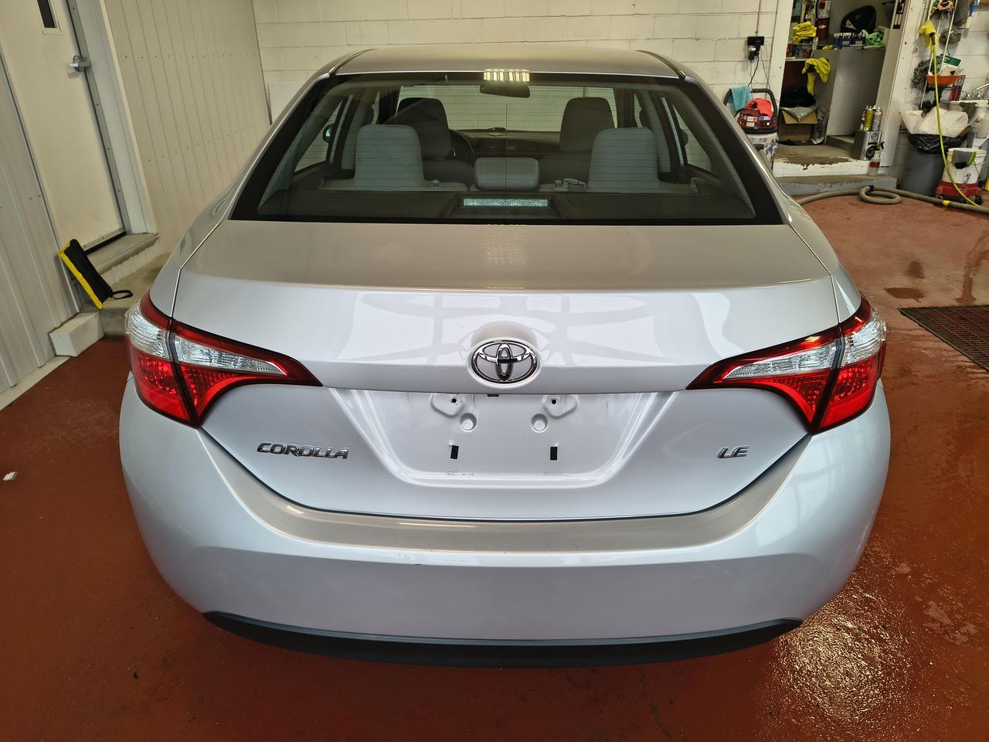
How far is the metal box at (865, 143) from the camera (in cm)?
700.5
